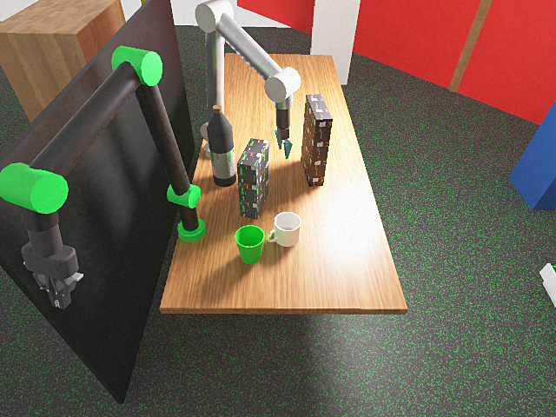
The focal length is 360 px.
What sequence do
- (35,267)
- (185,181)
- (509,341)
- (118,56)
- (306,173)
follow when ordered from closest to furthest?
(35,267)
(118,56)
(185,181)
(306,173)
(509,341)

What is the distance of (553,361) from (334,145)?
4.737ft

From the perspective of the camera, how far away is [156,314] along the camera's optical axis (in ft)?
5.90

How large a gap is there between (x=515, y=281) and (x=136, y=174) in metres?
2.08

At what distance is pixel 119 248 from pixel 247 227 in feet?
2.17

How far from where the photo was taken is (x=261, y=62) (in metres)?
1.10

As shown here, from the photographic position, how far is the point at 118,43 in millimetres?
1412

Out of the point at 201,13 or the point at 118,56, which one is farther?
the point at 201,13

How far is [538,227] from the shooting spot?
2.30 m

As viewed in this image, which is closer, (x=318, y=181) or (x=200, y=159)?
(x=318, y=181)

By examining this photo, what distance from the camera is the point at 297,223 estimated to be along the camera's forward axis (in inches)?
46.08

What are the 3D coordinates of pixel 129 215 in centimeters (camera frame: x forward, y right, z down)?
(154.3, -64.3, 3.2)

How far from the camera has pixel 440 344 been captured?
1.72 meters

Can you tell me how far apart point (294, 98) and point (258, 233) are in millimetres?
1047

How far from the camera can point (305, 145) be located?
1379 millimetres

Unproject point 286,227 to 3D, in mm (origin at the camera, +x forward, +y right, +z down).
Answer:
(1211, 28, 64)

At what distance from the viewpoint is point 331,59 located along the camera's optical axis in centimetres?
228.4
